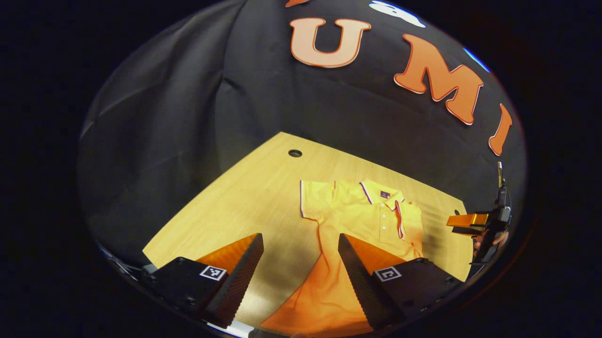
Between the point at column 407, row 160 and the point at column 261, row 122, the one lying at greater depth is the point at column 261, row 122.
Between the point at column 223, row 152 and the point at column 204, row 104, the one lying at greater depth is the point at column 223, row 152.
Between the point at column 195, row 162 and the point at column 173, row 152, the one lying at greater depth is the point at column 195, row 162.
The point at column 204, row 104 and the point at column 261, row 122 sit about 29 centimetres from each other.
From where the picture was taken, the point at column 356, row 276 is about 8 centimetres away.
